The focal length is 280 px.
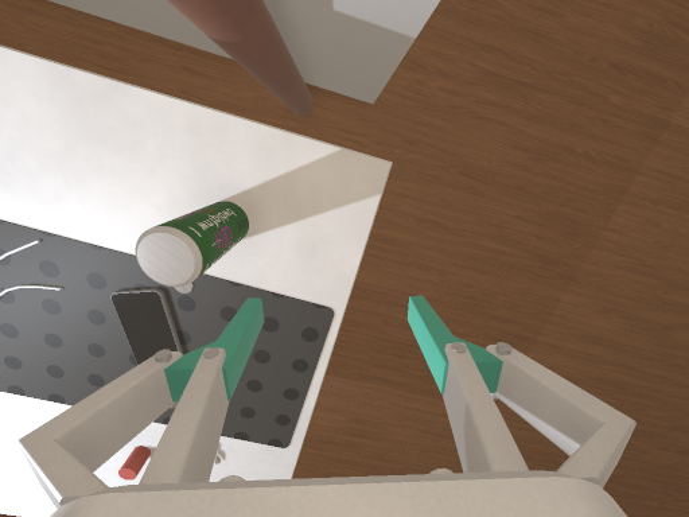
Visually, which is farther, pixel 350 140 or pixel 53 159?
pixel 350 140

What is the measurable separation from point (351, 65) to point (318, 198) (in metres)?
0.528

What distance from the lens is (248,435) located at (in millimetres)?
479

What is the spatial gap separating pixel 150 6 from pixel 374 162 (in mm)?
807

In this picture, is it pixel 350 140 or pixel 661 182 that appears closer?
pixel 350 140

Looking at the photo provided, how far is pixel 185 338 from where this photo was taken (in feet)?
1.340

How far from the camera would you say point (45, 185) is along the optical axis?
1.091 ft

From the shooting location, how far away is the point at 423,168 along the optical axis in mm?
1148

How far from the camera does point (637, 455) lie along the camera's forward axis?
1769 millimetres

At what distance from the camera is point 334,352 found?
4.797 feet

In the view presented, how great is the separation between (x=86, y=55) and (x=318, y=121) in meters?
0.845

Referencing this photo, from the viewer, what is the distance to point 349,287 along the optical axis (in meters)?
0.385

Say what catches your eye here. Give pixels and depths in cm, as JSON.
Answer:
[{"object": "phone", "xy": [146, 322], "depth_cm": 38.9}, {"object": "cylinder", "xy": [135, 463], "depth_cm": 46.1}, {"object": "can", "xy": [190, 243], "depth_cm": 22.3}]

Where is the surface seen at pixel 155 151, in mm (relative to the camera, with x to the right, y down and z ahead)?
(-217, -123, 321)

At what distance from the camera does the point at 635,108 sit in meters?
1.079

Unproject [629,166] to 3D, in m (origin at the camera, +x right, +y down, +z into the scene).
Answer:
(1.173, -0.380, 1.154)

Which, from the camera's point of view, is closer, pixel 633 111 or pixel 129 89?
pixel 129 89

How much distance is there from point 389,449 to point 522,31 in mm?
2133
